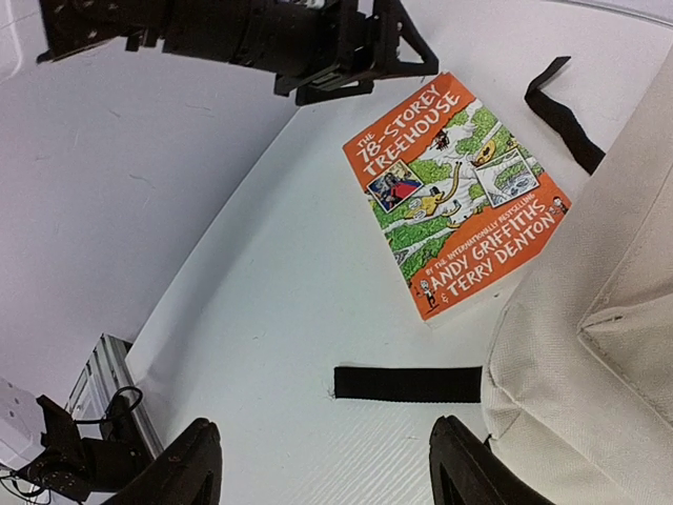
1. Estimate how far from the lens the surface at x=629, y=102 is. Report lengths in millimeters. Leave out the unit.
226
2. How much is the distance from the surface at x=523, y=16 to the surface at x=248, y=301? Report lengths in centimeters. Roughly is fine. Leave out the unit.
46
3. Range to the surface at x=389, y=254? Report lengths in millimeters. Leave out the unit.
300
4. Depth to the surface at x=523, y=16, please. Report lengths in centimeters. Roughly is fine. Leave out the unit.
33
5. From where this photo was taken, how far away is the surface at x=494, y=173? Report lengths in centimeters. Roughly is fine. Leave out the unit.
25
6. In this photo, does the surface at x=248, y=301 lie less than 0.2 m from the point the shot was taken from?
nope
